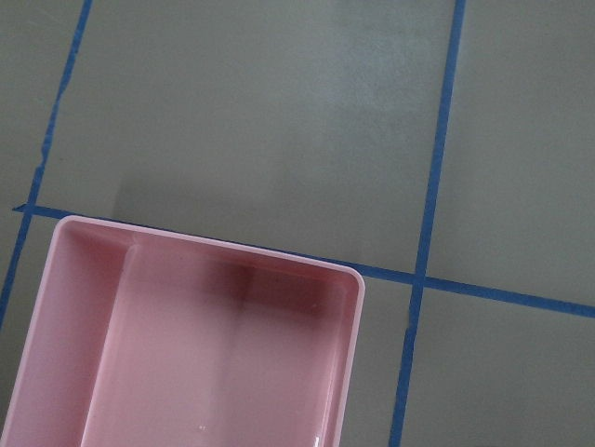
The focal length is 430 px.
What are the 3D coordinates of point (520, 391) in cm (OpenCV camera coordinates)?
(20.0, 15.3, 38.7)

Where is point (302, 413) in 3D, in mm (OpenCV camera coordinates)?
(4, 176, 397)

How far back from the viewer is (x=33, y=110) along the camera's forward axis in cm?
47.2

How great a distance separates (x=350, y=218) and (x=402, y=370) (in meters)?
0.15

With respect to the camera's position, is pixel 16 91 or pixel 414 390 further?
pixel 16 91

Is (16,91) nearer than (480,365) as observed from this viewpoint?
No

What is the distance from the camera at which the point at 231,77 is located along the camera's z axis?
1.501 feet

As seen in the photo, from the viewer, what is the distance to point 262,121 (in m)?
0.45

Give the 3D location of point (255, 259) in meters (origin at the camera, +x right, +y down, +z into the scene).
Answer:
(-0.037, 0.032, 0.368)

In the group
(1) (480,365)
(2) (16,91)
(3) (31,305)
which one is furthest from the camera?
(2) (16,91)

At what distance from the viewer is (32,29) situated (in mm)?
488

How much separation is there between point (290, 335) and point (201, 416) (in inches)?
4.43

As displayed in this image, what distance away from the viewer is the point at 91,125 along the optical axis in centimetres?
46.3

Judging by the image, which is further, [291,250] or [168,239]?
[291,250]

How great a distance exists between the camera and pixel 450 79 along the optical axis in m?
0.44

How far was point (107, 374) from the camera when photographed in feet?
1.37

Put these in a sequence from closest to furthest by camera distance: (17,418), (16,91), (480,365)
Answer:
(17,418), (480,365), (16,91)

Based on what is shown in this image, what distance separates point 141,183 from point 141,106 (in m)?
0.09

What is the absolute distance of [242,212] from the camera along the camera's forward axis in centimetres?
43.4

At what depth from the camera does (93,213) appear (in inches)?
17.62

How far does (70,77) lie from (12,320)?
10.46 inches

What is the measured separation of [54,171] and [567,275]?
52.4 centimetres

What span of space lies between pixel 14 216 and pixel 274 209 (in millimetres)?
278
